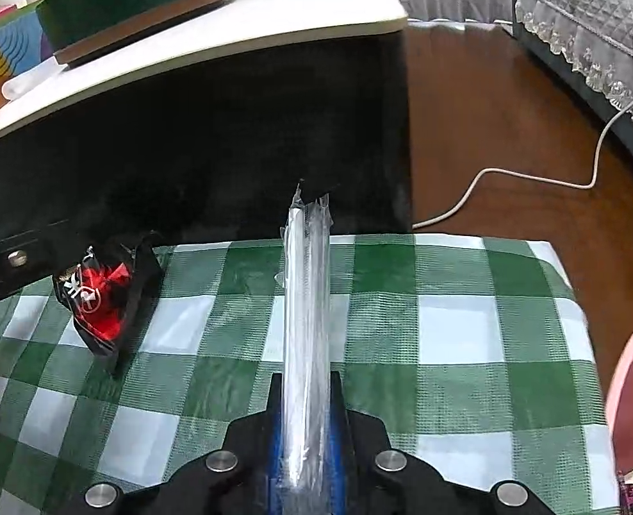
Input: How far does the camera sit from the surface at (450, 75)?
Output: 110.2 cm.
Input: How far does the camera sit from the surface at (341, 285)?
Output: 16.4 cm.
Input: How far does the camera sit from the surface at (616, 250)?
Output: 52.4 cm.
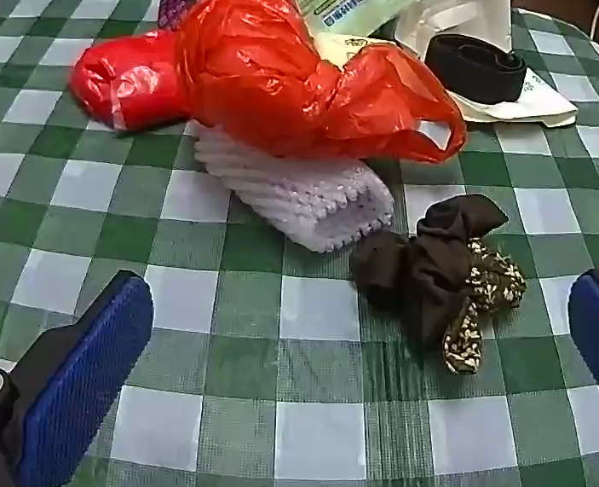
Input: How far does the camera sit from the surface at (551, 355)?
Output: 20.5 cm.
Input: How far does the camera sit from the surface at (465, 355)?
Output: 18.2 cm.
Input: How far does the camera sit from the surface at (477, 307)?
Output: 19.9 cm.
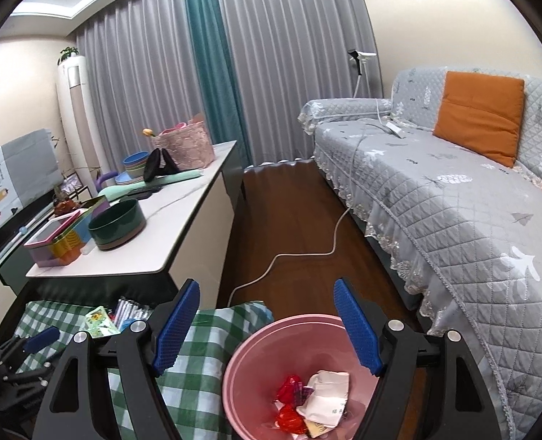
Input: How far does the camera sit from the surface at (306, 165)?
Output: 200.0 cm.
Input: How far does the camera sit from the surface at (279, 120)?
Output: 191.4 cm.
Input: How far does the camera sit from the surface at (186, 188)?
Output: 63.8 cm.
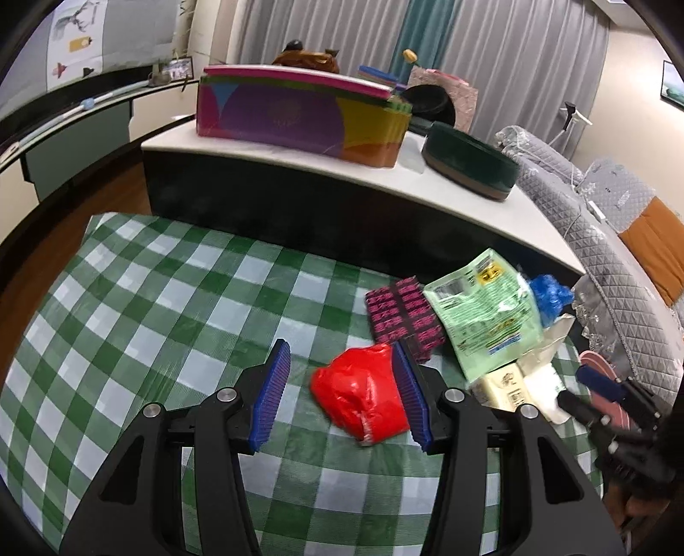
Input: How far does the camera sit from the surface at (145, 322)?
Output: 18.1 cm.
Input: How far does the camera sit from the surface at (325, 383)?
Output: 17.0 cm.
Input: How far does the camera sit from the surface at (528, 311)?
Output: 20.8 cm.
